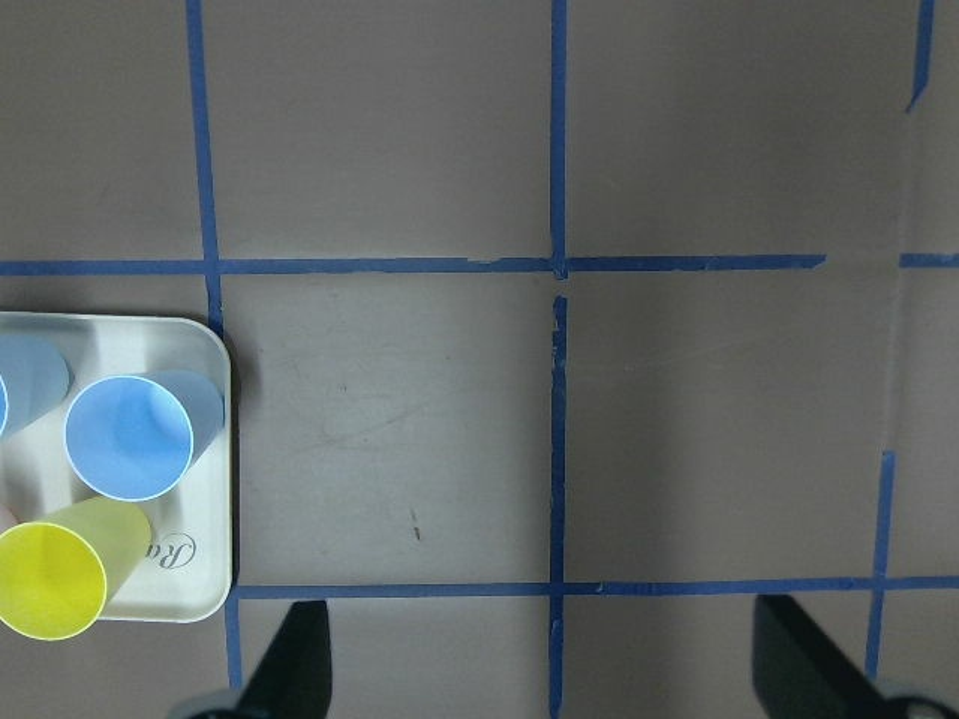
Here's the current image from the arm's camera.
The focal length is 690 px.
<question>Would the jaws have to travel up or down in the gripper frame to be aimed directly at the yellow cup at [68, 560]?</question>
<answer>down</answer>
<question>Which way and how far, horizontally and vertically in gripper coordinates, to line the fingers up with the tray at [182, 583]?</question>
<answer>left by 0.235 meters, down by 0.143 meters</answer>
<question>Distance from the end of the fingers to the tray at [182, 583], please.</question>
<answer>around 0.431 meters</answer>
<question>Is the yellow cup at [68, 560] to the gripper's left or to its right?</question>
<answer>left</answer>
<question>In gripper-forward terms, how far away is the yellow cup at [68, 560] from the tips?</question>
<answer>around 0.297 meters</answer>
